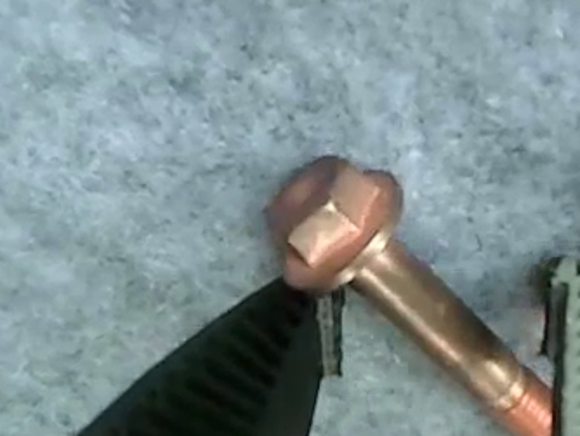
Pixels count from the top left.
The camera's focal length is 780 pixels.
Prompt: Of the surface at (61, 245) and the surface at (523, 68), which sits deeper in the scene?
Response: the surface at (61, 245)

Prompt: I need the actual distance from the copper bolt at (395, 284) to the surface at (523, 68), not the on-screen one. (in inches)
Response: 1.4 in

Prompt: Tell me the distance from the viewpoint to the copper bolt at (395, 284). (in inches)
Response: 4.4 in

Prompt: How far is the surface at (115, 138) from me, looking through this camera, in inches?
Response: 4.4 in

